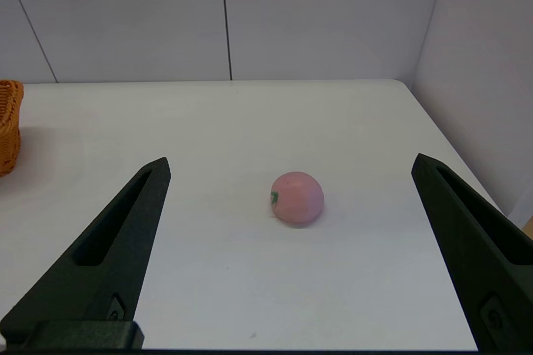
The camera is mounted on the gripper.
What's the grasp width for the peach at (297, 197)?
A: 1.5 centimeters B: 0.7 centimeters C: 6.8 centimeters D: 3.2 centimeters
C: 6.8 centimeters
